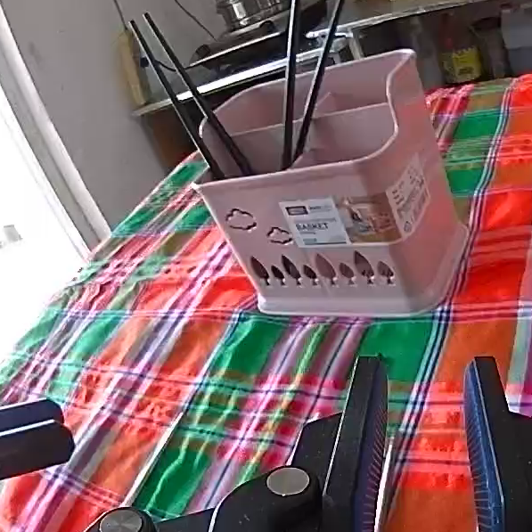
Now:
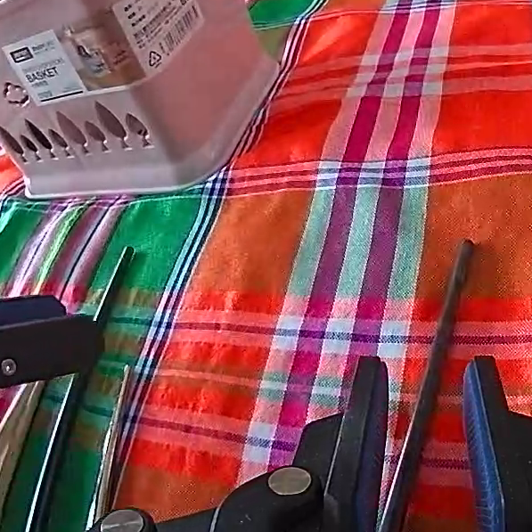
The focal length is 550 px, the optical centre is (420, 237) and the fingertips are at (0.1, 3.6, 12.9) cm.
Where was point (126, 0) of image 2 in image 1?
[393, 186]
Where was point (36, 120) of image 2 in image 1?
[293, 257]
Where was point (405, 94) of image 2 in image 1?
out of view
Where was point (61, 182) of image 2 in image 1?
[300, 303]
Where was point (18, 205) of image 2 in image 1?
[257, 318]
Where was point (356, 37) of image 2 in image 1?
[525, 210]
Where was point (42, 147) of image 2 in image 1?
[290, 276]
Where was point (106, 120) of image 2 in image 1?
[359, 264]
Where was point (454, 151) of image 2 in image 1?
out of view
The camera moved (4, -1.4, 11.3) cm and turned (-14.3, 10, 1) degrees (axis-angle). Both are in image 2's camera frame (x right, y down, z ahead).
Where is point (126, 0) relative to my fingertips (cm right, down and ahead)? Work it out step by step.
Match in image 1: (393, 186)
Lens distortion: too large to triangulate
Depth ≈ 16.4 cm
Right of the camera ≈ -10.6 cm
Down from the camera ≈ -8.6 cm
From the fingertips = (right, down, depth) − fingertips = (-10.6, -8.6, 16.4) − (0.1, 3.6, 12.9) = (-10.7, -12.2, 3.5) cm
If I closed now, would that point be between the fingertips? no
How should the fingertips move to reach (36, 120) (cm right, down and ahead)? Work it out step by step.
Match in image 1: (293, 257)
Lens distortion: too large to triangulate
Depth ≈ 20.8 cm
Right of the camera ≈ -18.0 cm
Down from the camera ≈ -5.5 cm
From the fingertips = (right, down, depth) − fingertips = (-18.0, -5.5, 20.8) − (0.1, 3.6, 12.9) = (-18.1, -9.1, 7.9) cm
If I closed now, would that point be between the fingertips? no
